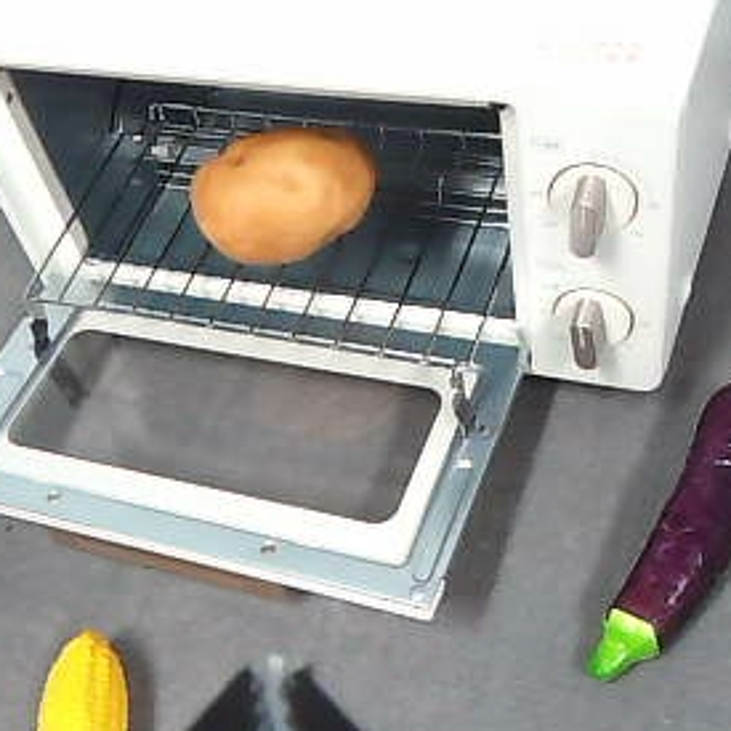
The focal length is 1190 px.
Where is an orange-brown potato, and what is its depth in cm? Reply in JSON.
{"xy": [288, 190], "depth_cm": 57.0}
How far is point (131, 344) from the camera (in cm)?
72.5
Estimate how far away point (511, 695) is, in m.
0.550
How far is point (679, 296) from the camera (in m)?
0.579
